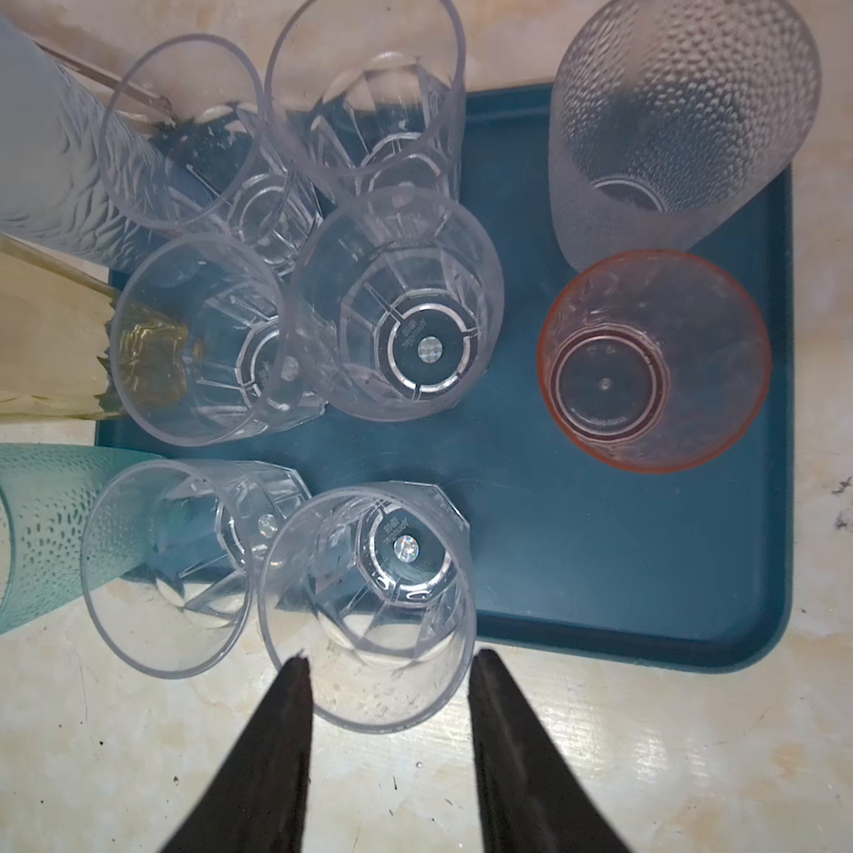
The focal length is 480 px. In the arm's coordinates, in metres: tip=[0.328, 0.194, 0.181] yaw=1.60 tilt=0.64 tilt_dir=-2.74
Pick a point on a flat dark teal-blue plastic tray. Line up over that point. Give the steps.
Flat dark teal-blue plastic tray: at (613, 552)
Spot straight below the gripper: (476, 554)
Gap right in the picture ≈ 0.068 m
Gap up in the picture ≈ 0.004 m
Picture right, in the arm's axes = (cos(yaw), sin(yaw)) = (cos(1.60), sin(1.60)) = (-0.029, 1.000)
Picture up, in the arm's axes = (-sin(yaw), cos(yaw)) = (-1.000, -0.029)
Move = gap right × picture right + gap up × picture up = 0.068 × (-0.029, 1.000) + 0.004 × (-1.000, -0.029) = (-0.006, 0.068) m
Target = tip + move = (0.328, 0.194) + (-0.006, 0.068) = (0.322, 0.262) m
Distance to move = √((-0.006)² + 0.068²) = 0.068 m
Lined up to begin with (within 0.02 m)? 0.068 ≥ 0.02, so no
